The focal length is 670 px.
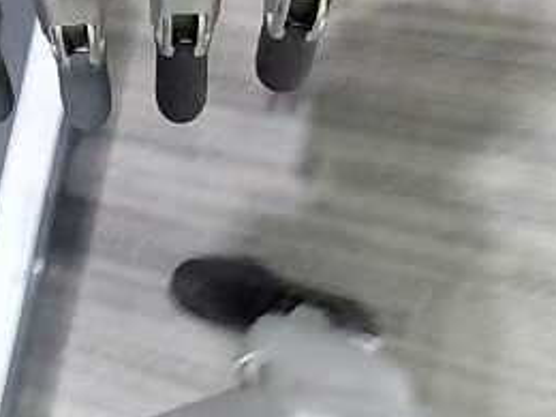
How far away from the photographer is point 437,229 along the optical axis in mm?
652

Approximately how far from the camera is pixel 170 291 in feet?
2.154

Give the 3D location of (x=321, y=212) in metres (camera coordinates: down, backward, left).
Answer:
(0.004, -0.654, -0.038)

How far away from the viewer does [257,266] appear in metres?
0.655

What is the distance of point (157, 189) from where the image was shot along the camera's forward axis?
26.08 inches

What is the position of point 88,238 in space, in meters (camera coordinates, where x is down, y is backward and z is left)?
(0.031, -0.664, 0.190)

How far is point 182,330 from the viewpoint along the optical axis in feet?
2.158

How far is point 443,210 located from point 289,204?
13.3 cm

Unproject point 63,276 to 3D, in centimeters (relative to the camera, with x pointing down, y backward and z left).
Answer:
(7.1, -66.3, 21.7)

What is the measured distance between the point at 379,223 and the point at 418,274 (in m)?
0.056

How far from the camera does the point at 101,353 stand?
65.9 centimetres

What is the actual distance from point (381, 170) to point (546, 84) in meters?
0.154

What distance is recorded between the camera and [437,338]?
0.650 m

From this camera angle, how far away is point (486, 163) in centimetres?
65.2

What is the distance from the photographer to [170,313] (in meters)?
0.659
